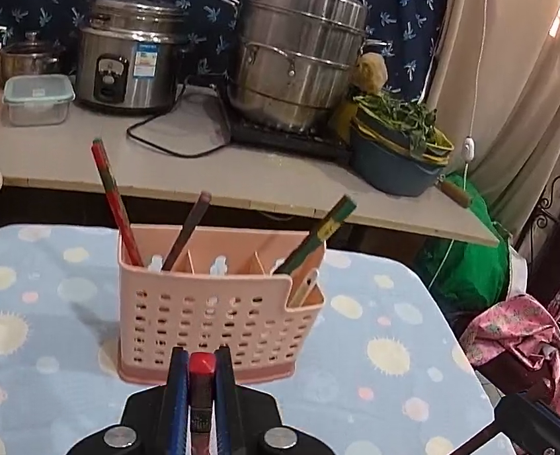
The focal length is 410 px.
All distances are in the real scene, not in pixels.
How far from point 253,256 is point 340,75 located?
0.569 meters

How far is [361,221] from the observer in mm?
730

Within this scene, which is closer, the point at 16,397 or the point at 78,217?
the point at 16,397

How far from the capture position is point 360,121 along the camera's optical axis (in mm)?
844

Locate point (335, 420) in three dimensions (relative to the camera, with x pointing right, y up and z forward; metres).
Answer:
(0.063, -0.192, 0.376)

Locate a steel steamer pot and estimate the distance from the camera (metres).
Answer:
(297, 50), 0.744 metres

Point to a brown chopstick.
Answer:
(188, 229)

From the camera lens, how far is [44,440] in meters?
0.268

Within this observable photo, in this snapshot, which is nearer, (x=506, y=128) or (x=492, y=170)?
(x=506, y=128)

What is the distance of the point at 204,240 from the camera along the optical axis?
0.356 meters

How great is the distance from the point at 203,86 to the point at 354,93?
450 millimetres

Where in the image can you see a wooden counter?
[200, 161]

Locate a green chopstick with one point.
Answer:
(315, 232)

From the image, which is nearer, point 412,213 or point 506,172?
point 412,213

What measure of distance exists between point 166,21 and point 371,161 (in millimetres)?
519

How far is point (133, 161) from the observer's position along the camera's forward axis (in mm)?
655

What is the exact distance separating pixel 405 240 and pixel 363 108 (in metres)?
0.319

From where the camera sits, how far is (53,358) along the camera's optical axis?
0.343m

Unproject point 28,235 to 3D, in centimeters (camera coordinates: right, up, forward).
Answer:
(-34.4, -0.7, 48.5)

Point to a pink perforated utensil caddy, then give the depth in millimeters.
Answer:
(208, 315), 324 millimeters

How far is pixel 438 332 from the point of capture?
0.548 meters

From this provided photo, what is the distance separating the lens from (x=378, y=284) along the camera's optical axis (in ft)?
1.993

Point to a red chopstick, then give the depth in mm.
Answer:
(202, 404), 105 mm
